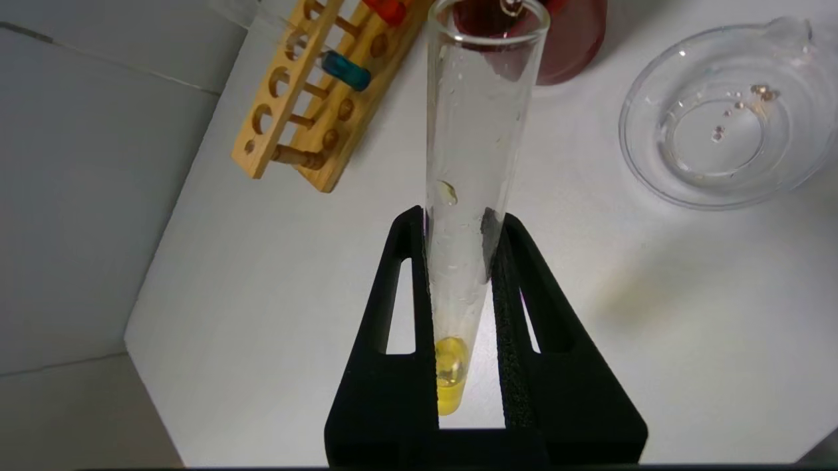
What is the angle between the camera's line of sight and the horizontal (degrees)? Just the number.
57
